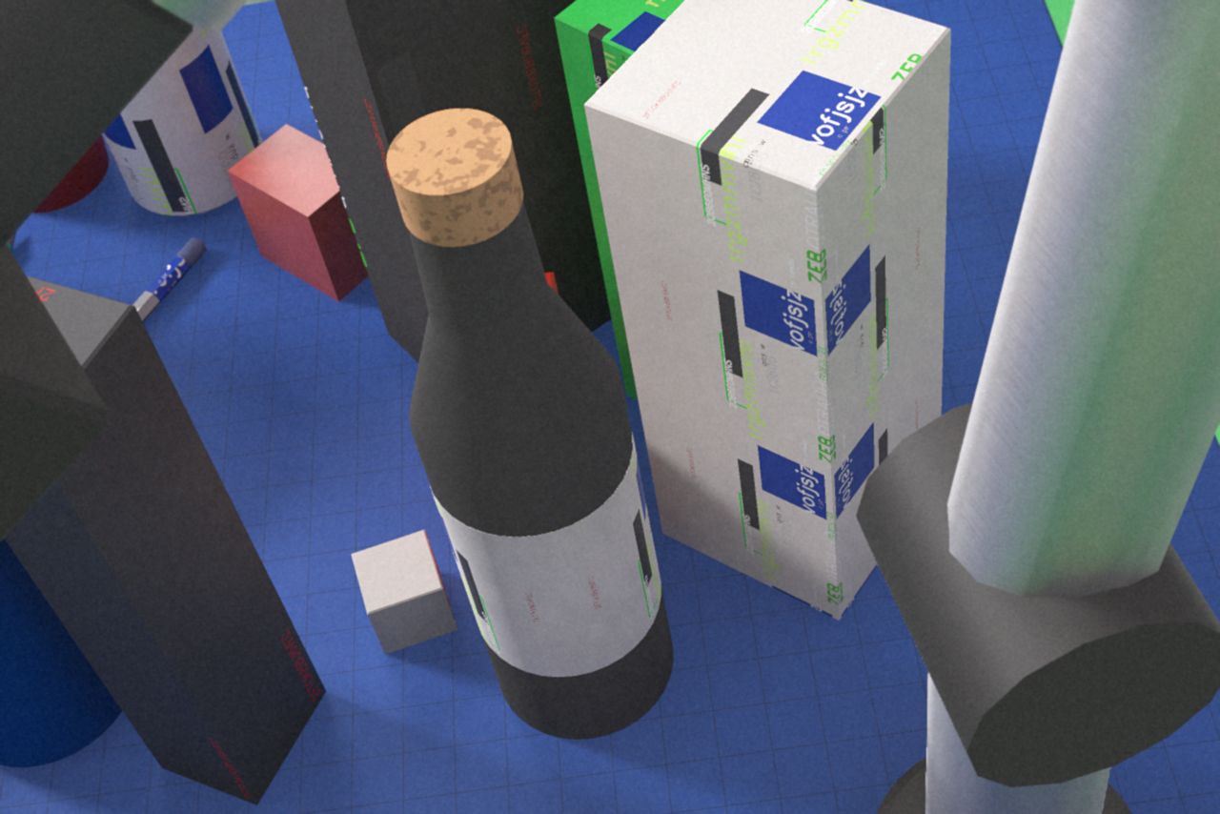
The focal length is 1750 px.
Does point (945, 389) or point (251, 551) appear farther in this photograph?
point (945, 389)

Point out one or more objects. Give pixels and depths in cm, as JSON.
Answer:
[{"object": "box", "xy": [165, 571], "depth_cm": 48.9}]

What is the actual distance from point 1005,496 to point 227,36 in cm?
59.3

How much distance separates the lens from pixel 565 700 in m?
0.552

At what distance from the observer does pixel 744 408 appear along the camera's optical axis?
1.728 ft

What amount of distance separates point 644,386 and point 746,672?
0.104 meters

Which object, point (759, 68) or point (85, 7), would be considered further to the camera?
point (759, 68)

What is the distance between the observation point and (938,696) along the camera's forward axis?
40.9 centimetres

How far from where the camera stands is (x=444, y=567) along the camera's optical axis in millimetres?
622

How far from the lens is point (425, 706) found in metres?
0.587

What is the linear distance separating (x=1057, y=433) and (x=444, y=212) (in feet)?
0.517

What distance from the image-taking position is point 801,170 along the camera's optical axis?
439 mm

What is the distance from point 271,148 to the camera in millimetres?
705

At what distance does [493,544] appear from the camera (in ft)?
1.605

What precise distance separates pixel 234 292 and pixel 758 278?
1.041 feet

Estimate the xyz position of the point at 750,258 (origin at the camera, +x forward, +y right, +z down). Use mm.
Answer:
(471, 38, -40)

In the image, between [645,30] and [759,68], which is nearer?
[759,68]

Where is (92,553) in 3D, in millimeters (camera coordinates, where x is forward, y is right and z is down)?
(462, -137, 39)
